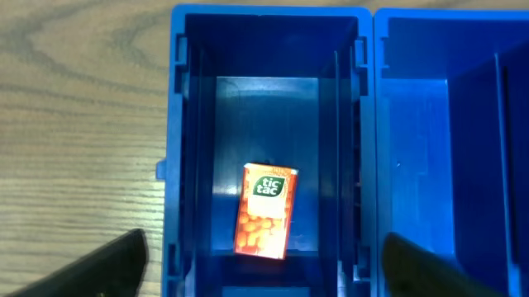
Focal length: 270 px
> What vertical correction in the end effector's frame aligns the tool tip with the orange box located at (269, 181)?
down 2.1 cm
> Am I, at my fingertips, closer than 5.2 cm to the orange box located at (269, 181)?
no
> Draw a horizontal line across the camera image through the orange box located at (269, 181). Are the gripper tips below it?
yes
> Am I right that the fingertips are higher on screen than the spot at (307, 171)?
no
